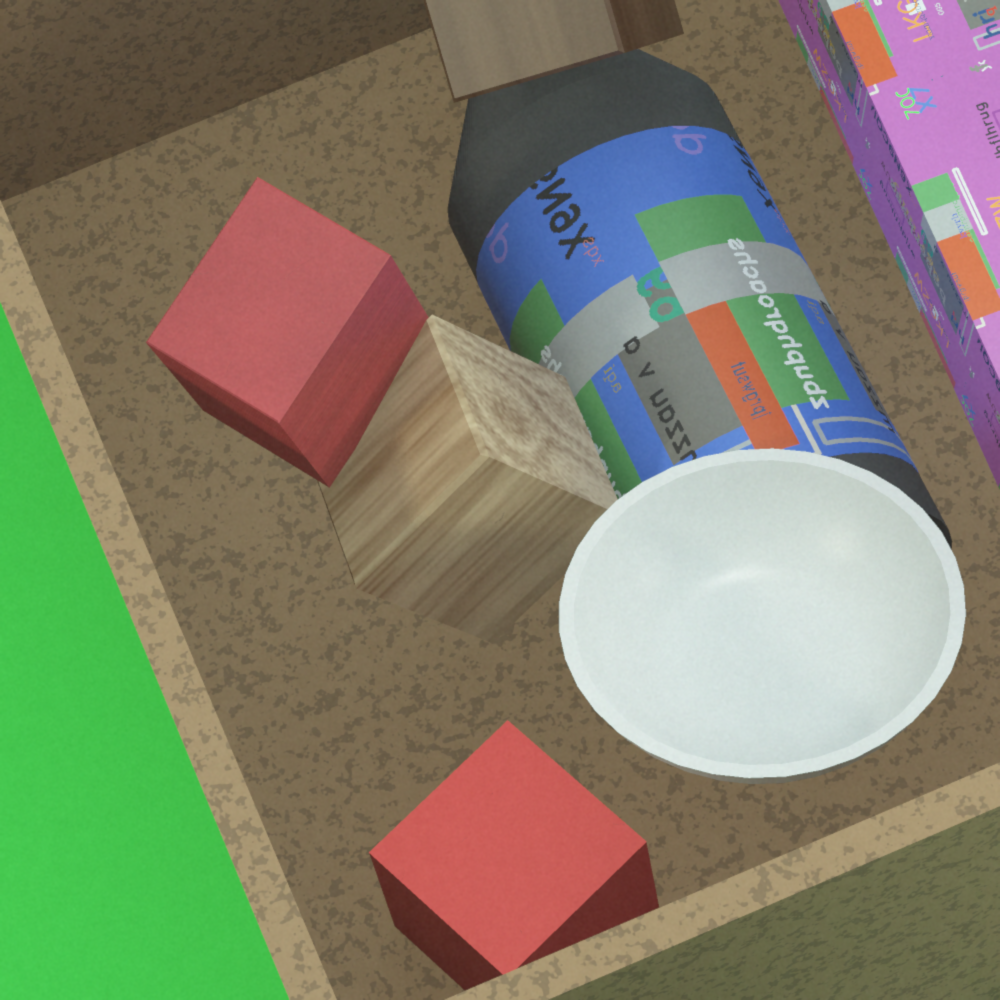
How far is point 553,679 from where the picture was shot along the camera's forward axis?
93.1 cm

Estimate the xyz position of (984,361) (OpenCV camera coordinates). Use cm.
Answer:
(9.7, -2.8, 82.8)

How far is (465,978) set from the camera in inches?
34.97

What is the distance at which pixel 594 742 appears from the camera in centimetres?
92.3

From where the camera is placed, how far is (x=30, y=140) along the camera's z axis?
991 millimetres

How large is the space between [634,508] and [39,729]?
167 mm

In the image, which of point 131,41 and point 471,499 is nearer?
point 471,499

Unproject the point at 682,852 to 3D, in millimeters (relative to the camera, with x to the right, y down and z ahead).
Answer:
(40, 77, 908)

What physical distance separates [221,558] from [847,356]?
15.5 centimetres

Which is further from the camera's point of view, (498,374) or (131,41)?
(131,41)

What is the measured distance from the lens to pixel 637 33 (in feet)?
2.92

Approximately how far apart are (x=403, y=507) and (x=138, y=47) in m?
0.17

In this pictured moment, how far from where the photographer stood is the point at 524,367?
893mm

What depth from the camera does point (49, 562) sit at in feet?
3.16

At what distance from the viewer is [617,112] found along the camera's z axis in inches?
36.19

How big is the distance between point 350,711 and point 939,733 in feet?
0.43

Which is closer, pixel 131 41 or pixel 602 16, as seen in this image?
pixel 602 16
